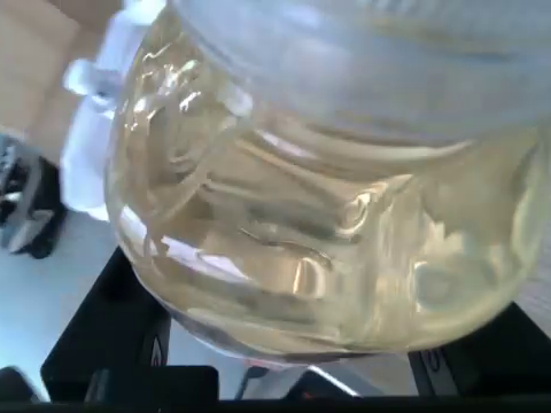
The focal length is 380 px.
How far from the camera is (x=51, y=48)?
2.759 feet

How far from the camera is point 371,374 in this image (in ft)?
1.079

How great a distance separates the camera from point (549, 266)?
0.968ft

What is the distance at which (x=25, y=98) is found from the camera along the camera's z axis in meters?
0.842

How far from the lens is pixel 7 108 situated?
0.824 metres

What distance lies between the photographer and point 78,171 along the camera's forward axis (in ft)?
1.748

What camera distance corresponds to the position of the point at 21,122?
854 millimetres

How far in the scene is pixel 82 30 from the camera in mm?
872

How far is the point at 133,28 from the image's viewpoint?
0.495 meters
